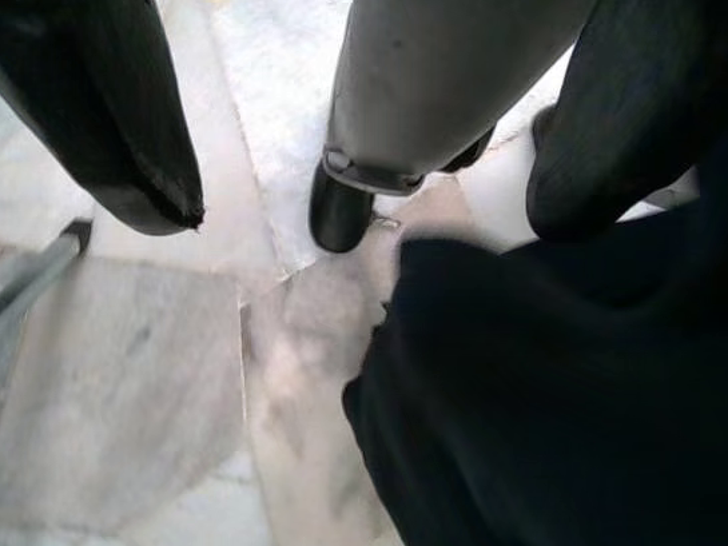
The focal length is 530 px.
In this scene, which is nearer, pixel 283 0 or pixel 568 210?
pixel 568 210

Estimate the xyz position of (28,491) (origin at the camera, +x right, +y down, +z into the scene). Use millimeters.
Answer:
(-395, 258, 616)

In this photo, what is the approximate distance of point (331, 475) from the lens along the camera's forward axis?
624 mm

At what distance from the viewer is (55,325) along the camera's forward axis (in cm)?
61.9

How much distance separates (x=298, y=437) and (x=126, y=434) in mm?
203

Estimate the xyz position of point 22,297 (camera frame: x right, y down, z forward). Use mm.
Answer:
(-345, 24, 527)

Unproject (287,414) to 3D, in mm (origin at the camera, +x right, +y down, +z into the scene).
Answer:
(-90, 167, 623)

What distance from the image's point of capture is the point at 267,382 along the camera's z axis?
624mm

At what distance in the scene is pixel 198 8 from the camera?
63.0 centimetres

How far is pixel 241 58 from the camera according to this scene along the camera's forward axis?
62.9 centimetres

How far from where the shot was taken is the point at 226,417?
2.041 feet

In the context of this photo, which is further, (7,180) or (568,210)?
(7,180)

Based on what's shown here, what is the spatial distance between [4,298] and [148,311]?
15.2 cm

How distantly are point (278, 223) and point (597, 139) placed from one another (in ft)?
1.863

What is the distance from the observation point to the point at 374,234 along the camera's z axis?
63.0cm

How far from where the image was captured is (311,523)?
62.3cm

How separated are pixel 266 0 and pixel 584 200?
649mm

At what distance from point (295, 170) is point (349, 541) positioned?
1.452 ft

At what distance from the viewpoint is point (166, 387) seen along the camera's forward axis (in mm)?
621

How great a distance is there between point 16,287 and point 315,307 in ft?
1.014

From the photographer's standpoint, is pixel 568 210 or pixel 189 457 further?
pixel 189 457
